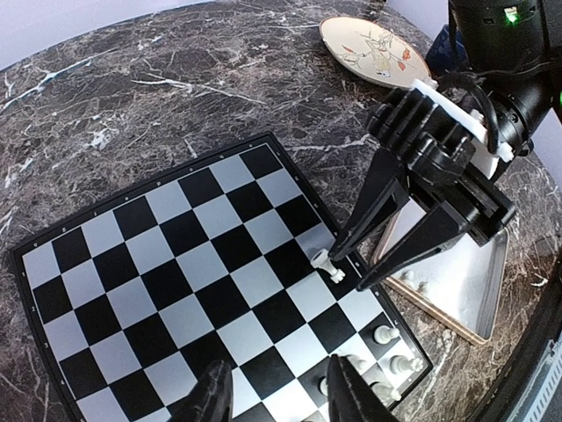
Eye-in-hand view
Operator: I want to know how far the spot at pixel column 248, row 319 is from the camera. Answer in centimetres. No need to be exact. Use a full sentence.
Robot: The depth at the spot at pixel column 248, row 319 is 22 cm.
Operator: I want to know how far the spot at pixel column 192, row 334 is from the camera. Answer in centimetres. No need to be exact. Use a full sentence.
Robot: From the lens, the spot at pixel column 192, row 334 is about 20 cm away.
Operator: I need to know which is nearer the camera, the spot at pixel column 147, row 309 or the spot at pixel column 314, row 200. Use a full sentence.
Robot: Of the spot at pixel column 147, row 309 and the spot at pixel column 314, row 200, nearest the camera position is the spot at pixel column 147, row 309.
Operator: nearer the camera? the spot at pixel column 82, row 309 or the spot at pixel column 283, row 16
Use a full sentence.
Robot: Of the spot at pixel column 82, row 309 and the spot at pixel column 283, row 16, nearest the camera position is the spot at pixel column 82, row 309.
